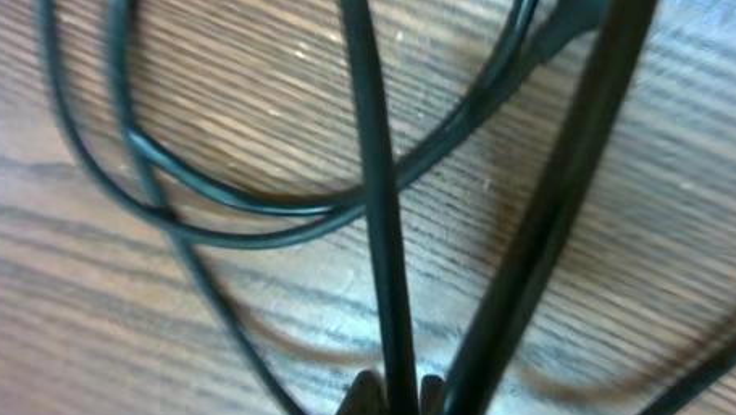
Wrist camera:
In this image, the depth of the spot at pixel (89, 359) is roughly 17.5 cm.
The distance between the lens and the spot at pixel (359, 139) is 13.0 cm.
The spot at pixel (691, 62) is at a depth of 10.3 cm.
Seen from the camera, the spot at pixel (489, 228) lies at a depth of 12.4 cm.
